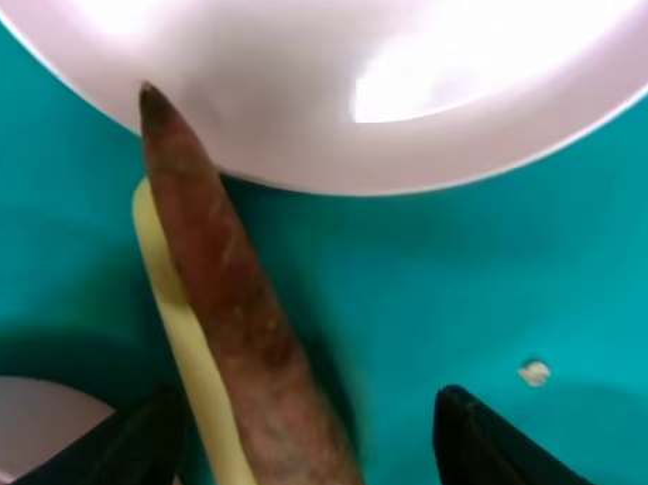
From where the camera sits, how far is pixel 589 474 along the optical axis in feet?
0.49

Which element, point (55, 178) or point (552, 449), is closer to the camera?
point (55, 178)

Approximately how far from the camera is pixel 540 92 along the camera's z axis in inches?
4.39

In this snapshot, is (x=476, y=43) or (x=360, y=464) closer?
(x=476, y=43)

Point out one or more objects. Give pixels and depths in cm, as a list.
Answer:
- white plate [425,85]: 11.3 cm
- yellow spoon [191,368]: 11.4 cm

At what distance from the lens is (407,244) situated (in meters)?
0.13

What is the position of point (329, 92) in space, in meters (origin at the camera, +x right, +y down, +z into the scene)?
(0.001, -0.037, 0.113)

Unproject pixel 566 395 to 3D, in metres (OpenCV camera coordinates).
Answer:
(0.074, 0.047, 0.141)

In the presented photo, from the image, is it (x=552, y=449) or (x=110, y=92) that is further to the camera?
(x=552, y=449)

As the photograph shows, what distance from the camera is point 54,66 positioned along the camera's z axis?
93 mm

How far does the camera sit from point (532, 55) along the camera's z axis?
113 mm

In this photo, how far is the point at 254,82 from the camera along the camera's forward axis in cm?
11.1

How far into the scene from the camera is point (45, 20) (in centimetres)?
9.5

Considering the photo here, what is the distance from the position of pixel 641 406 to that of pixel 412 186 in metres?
0.11

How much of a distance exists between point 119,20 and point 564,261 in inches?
5.15

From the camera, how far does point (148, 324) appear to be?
128 millimetres

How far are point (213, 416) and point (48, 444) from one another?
3.8 cm

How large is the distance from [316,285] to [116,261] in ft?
0.18
